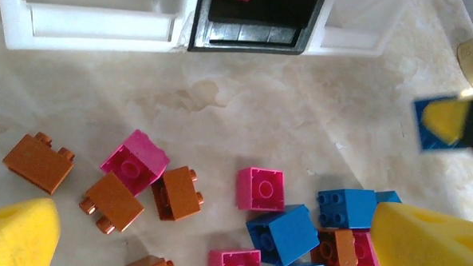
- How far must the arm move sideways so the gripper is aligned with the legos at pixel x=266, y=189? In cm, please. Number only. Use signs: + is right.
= +4.1
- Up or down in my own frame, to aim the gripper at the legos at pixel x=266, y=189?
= down
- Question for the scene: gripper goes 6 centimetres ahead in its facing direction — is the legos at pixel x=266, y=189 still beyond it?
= yes
